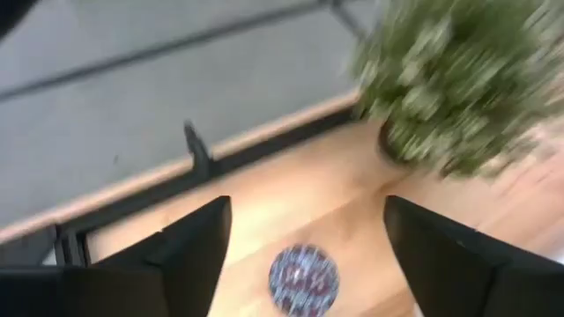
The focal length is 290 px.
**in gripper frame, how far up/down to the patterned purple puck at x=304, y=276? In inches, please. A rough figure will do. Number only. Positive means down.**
5

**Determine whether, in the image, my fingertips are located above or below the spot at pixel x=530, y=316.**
above

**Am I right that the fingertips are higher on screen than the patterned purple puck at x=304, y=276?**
yes

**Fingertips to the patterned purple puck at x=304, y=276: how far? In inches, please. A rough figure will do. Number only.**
6

